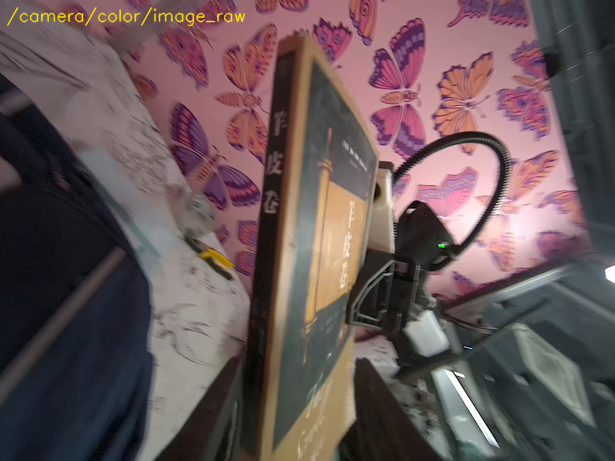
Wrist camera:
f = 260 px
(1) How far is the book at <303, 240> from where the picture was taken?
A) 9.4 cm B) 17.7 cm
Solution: A) 9.4 cm
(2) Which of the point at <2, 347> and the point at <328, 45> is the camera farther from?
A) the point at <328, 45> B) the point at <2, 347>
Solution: A) the point at <328, 45>
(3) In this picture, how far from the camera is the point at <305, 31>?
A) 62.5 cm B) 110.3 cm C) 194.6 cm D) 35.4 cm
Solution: A) 62.5 cm
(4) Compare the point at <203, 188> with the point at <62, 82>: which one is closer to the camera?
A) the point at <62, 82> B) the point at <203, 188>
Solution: A) the point at <62, 82>
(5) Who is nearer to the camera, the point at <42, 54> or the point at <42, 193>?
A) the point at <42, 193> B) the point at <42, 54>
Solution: A) the point at <42, 193>
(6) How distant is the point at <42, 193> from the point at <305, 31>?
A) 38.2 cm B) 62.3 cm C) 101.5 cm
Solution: B) 62.3 cm
